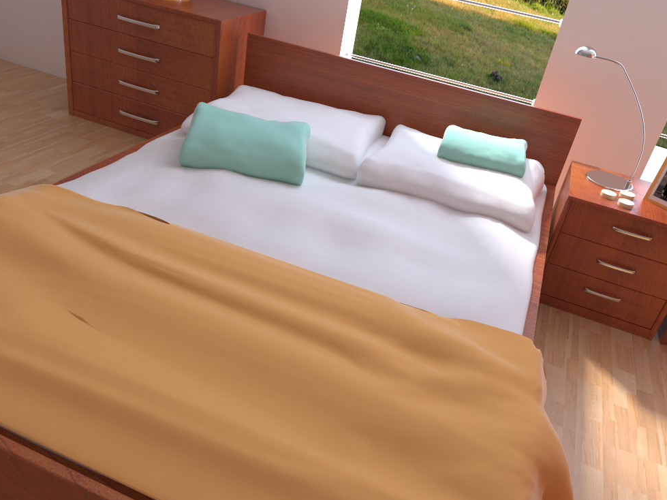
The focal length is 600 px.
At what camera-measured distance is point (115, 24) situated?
267 centimetres

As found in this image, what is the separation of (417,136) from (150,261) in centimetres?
129

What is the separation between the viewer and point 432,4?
14.7 feet

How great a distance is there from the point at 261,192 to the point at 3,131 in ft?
5.03

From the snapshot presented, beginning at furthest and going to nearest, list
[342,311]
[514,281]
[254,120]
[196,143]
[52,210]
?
1. [254,120]
2. [196,143]
3. [514,281]
4. [52,210]
5. [342,311]

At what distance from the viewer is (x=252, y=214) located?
178 centimetres

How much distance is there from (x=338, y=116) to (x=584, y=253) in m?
1.05

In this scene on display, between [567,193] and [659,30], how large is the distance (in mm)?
815

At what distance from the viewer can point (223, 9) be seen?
106 inches

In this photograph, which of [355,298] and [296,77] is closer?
[355,298]

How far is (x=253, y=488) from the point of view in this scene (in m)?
0.98

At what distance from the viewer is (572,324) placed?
2117mm

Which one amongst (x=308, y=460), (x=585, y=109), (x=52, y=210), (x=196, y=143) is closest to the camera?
(x=308, y=460)

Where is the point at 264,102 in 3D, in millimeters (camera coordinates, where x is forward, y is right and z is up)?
(2393, -275, 584)

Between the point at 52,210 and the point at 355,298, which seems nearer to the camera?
the point at 355,298

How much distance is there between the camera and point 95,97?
2.88 m

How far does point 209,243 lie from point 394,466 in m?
0.75

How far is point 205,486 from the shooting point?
3.20 feet

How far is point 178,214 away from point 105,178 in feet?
0.90

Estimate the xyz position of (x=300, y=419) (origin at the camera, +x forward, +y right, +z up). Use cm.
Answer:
(111, -6, -31)

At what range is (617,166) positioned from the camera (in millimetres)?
2568

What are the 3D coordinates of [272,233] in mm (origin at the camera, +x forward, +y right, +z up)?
(1697, -170, 47)

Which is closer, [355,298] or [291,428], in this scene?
[291,428]
